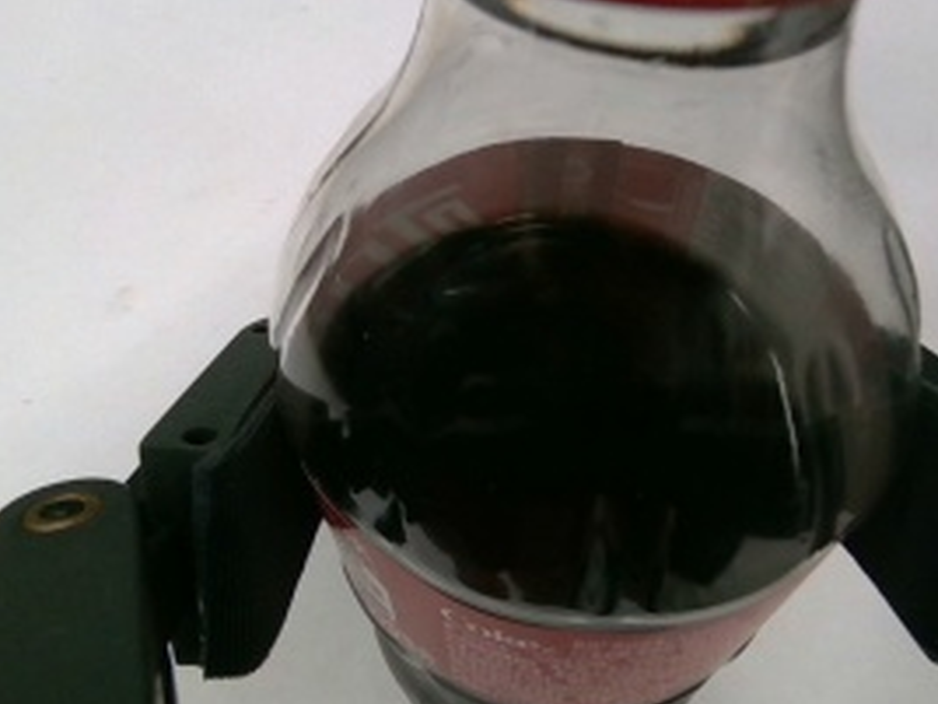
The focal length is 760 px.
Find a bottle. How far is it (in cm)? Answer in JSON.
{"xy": [596, 309], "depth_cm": 6.5}
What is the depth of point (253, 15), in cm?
32.7
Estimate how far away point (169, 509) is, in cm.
7.6
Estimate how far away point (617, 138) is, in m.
0.06
